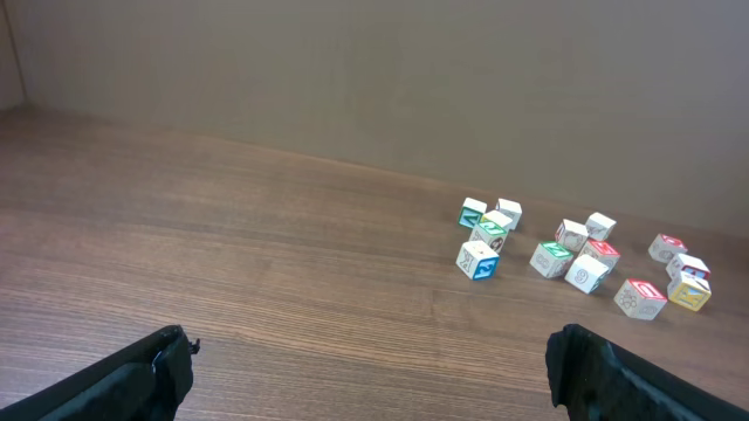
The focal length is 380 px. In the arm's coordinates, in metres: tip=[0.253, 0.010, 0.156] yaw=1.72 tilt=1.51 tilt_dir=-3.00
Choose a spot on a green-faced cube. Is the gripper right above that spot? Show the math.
Green-faced cube: pixel (552, 256)
Spot straight below the gripper: below the picture
Offset right in the picture ≈ 0.235 m
Offset up in the picture ≈ 0.288 m
Picture right, in the arm's axes = (cos(yaw), sin(yaw)) = (cos(1.72), sin(1.72)) = (-0.149, 0.989)
Picture up, in the arm's axes = (-sin(yaw), cos(yaw)) = (-0.989, -0.149)
Move = offset right · picture right + offset up · picture up = 0.235 · (-0.149, 0.989) + 0.288 · (-0.989, -0.149) = (-0.320, 0.190) m
Goal = tip + move = (0.253, 0.010) + (-0.320, 0.190) = (-0.067, 0.200) m
Distance to move = √((-0.320)² + 0.190²) = 0.372 m
Lined up (within 0.02 m)? 0.372 ≥ 0.02, so no
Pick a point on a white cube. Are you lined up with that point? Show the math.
White cube: pixel (589, 270)
Spot straight below the gripper: below the picture
Offset right in the picture ≈ 0.273 m
Offset up in the picture ≈ 0.271 m
Picture right, in the arm's axes = (cos(yaw), sin(yaw)) = (cos(1.72), sin(1.72)) = (-0.149, 0.989)
Picture up, in the arm's axes = (-sin(yaw), cos(yaw)) = (-0.989, -0.149)
Move = offset right · picture right + offset up · picture up = 0.273 · (-0.149, 0.989) + 0.271 · (-0.989, -0.149) = (-0.309, 0.230) m
Goal = tip + move = (0.253, 0.010) + (-0.309, 0.230) = (-0.056, 0.240) m
Distance to move = √((-0.309)² + 0.230²) = 0.385 m
Lined up (within 0.02 m)? 0.385 ≥ 0.02, so no
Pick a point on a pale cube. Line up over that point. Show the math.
Pale cube: pixel (476, 262)
Spot straight below the gripper: below the picture
Offset right in the picture ≈ 0.138 m
Offset up in the picture ≈ 0.257 m
Picture right, in the arm's axes = (cos(yaw), sin(yaw)) = (cos(1.72), sin(1.72)) = (-0.149, 0.989)
Picture up, in the arm's axes = (-sin(yaw), cos(yaw)) = (-0.989, -0.149)
Move = offset right · picture right + offset up · picture up = 0.138 · (-0.149, 0.989) + 0.257 · (-0.989, -0.149) = (-0.275, 0.098) m
Goal = tip + move = (0.253, 0.010) + (-0.275, 0.098) = (-0.022, 0.108) m
Distance to move = √((-0.275)² + 0.098²) = 0.292 m
Lined up before the move (within 0.02 m)? 0.292 ≥ 0.02, so no
